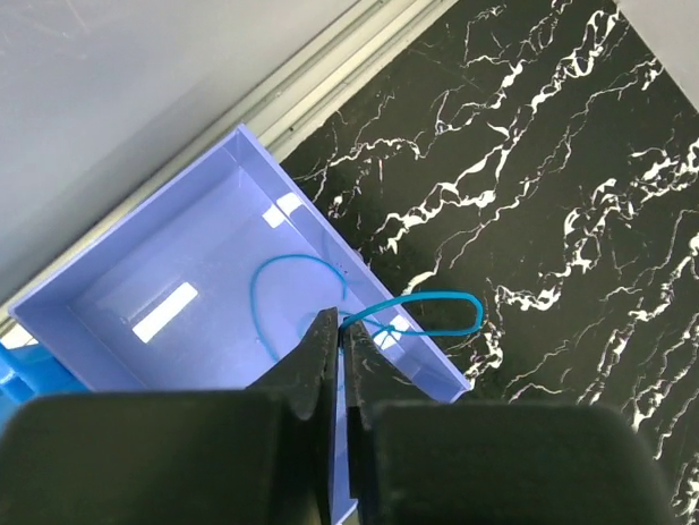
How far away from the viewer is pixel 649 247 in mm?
424

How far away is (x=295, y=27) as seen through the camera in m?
0.339

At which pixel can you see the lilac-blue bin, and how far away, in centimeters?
[155,286], 31.7 centimeters

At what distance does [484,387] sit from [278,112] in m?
0.285

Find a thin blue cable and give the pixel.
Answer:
(438, 314)

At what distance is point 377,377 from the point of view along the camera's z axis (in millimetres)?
93

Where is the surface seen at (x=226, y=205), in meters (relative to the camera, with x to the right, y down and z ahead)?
(-0.092, -0.042, 0.331)

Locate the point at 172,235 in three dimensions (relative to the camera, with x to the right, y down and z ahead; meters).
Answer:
(-0.129, -0.020, 0.321)

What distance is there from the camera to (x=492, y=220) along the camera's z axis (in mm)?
386

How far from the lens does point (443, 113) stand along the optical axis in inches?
14.99

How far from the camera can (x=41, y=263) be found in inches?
12.69

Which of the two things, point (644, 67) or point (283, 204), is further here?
point (644, 67)

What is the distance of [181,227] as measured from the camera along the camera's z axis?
0.322 metres

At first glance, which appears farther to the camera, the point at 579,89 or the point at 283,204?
the point at 579,89

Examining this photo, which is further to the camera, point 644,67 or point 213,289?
point 644,67

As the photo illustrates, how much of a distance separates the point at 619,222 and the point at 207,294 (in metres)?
0.378

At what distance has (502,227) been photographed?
15.28 inches

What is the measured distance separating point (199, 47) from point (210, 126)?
104 mm

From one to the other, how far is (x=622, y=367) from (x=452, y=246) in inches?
8.08
